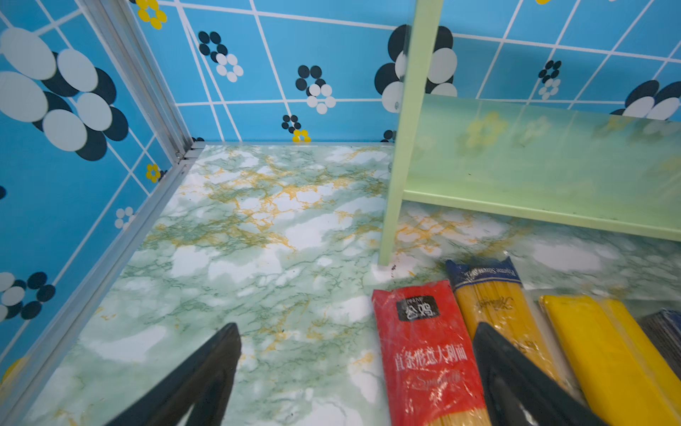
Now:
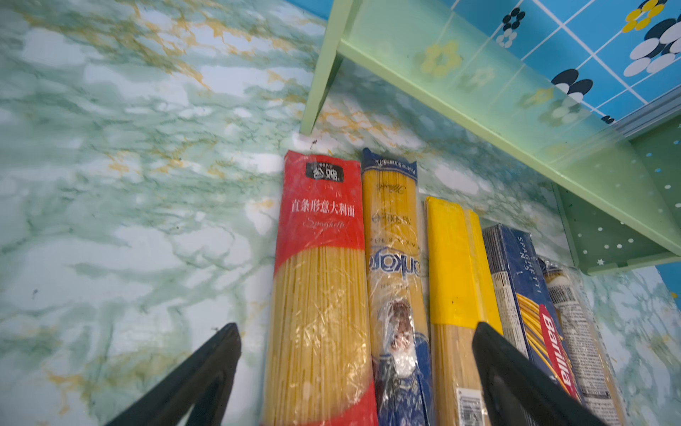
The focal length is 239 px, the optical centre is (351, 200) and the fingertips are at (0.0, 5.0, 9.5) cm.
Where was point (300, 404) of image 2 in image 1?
out of view
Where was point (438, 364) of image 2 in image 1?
out of view
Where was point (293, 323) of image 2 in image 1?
out of view
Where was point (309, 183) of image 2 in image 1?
[405, 328]
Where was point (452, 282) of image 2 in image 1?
out of view
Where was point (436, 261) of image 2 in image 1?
[598, 399]
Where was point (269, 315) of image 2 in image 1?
out of view
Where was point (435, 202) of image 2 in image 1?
[555, 303]
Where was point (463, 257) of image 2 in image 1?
[637, 383]
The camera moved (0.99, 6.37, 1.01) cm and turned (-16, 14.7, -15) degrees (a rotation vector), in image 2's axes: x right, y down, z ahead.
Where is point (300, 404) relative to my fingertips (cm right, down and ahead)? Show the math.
Match in image 1: out of view, so can't triangulate
Estimated depth ≈ 15.9 cm
Right of the camera ≈ -3.5 cm
Down from the camera ≈ 12.8 cm
From the fingertips = (right, down, depth) - fingertips = (-3.5, 12.8, 15.9) - (0.0, 5.0, 9.5) = (-3.5, 7.8, 6.4) cm
Between the fingers? no
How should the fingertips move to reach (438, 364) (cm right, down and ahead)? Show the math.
Match in image 1: out of view, so can't triangulate
Estimated depth ≈ 22.4 cm
Right of the camera ≈ 8.1 cm
Down from the camera ≈ 14.4 cm
From the fingertips = (right, down, depth) - fingertips = (8.1, 14.4, 22.4) - (0.0, 5.0, 9.5) = (8.1, 9.4, 12.9) cm
Between the fingers? no
